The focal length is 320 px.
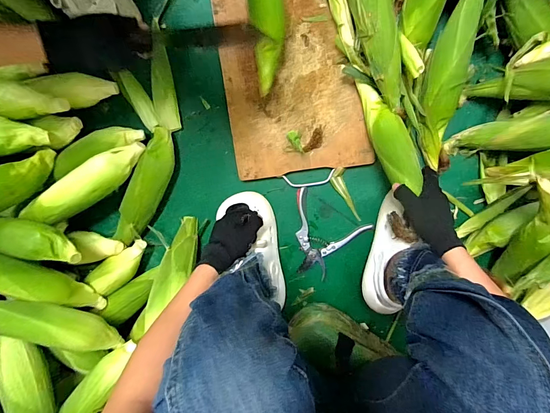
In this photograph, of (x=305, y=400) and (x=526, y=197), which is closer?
(x=305, y=400)

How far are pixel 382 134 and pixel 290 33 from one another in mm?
270

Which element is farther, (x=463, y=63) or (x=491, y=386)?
(x=463, y=63)

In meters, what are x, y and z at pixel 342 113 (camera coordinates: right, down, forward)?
(0.138, -0.183, 0.615)

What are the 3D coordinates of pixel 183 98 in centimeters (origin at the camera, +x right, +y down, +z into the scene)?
(-18.1, -22.0, 67.2)

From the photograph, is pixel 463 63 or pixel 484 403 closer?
pixel 484 403

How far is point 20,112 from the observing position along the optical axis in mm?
602

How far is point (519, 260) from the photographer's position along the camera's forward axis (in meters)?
0.522

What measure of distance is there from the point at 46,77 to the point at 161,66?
0.641 feet

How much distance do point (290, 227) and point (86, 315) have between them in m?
0.400

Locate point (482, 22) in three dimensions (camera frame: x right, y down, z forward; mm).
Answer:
(362, -320, 511)

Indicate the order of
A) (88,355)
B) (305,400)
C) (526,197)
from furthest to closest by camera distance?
(88,355) > (526,197) > (305,400)

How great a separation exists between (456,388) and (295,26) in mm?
632

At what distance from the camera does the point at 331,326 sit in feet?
1.855

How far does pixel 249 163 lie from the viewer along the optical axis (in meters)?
0.656

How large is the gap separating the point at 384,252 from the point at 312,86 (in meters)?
0.352

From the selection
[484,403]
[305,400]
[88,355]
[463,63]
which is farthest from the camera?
[88,355]

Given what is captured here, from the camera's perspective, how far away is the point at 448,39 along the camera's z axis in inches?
20.25

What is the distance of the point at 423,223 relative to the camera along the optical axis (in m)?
0.487

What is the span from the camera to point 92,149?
0.665 metres

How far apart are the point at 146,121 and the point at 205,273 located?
1.194 ft

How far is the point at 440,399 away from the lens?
0.216m

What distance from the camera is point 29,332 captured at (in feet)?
1.907
